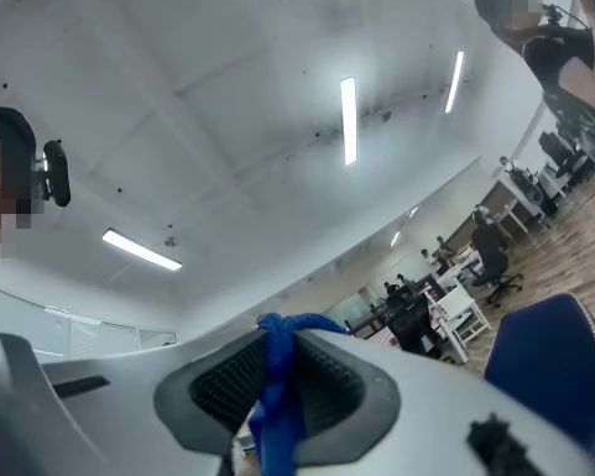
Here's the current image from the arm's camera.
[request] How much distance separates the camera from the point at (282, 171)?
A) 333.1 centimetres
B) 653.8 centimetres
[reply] A)
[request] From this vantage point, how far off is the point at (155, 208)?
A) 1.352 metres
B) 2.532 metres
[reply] B)
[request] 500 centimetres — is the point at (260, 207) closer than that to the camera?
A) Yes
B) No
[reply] A)
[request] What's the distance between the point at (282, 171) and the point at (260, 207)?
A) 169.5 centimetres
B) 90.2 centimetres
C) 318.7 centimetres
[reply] B)
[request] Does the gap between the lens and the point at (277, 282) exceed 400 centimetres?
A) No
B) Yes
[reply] A)
